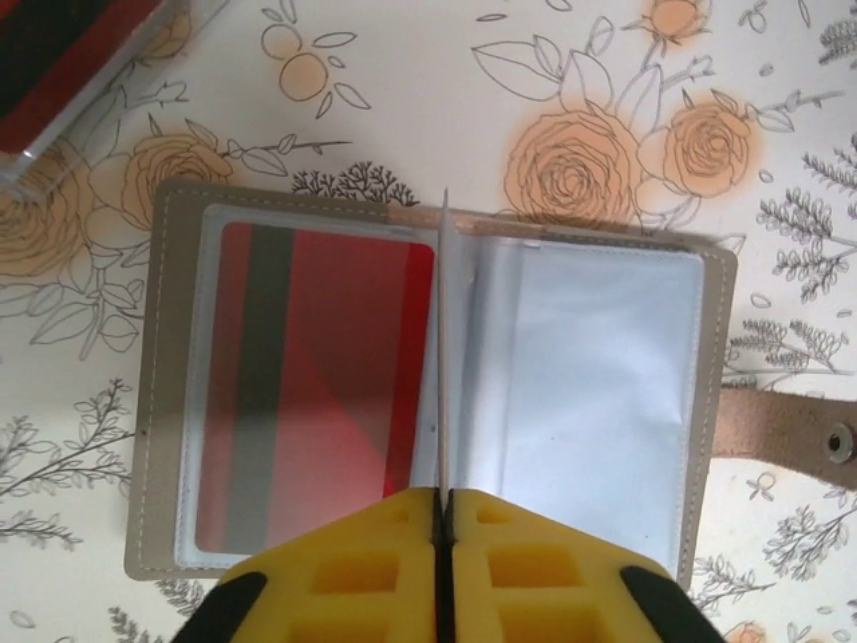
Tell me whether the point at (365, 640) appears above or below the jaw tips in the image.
Below.
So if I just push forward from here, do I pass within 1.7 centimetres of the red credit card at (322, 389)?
Nope.
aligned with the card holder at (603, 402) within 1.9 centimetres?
Nope.
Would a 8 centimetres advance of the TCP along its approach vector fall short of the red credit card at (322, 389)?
Nope.
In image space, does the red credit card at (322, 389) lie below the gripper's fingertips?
Nope.
